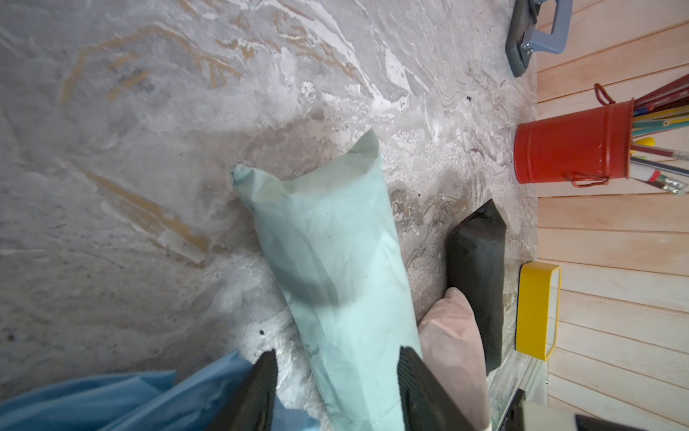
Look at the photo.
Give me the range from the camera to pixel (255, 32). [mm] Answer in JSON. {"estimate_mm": 122}
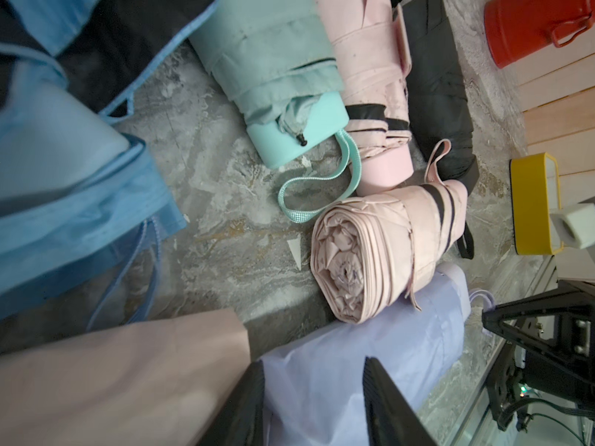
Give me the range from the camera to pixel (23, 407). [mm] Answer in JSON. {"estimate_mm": 71}
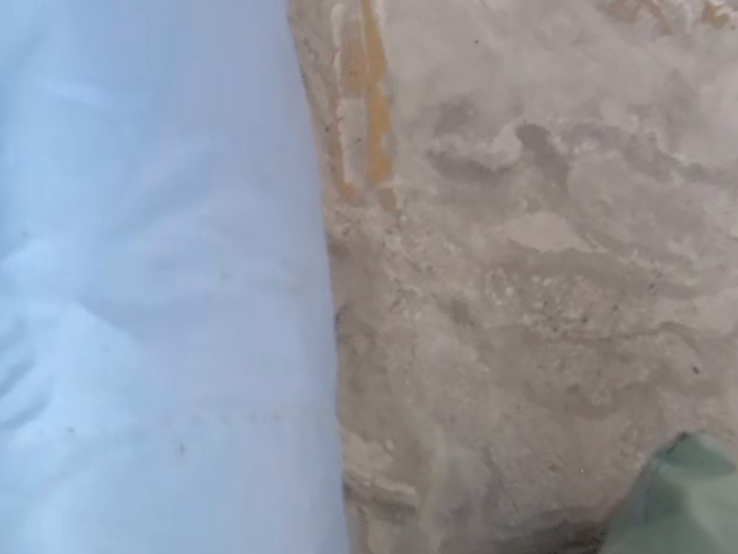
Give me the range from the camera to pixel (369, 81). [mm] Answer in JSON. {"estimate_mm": 172}
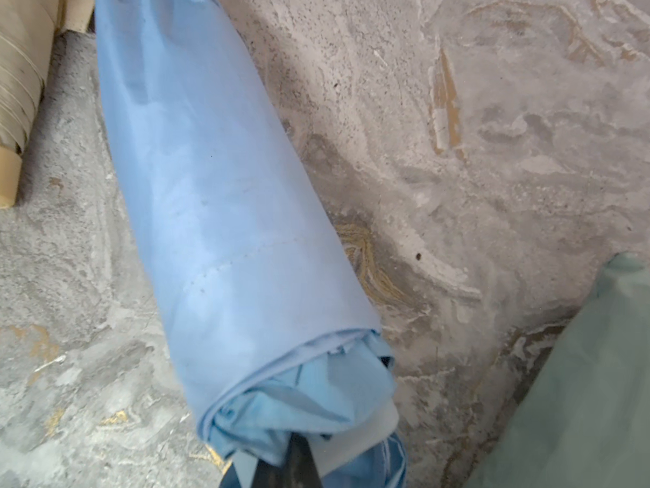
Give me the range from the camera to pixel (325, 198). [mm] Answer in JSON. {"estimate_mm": 168}
